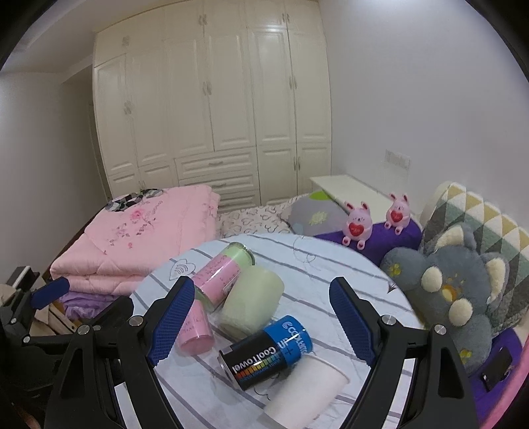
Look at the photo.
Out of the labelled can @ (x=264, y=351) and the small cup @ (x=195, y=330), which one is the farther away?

the small cup

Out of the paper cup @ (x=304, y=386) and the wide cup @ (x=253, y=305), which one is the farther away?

the wide cup

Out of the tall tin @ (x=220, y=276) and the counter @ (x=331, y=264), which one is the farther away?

the counter

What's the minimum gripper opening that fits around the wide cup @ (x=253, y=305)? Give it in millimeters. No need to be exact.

73 mm

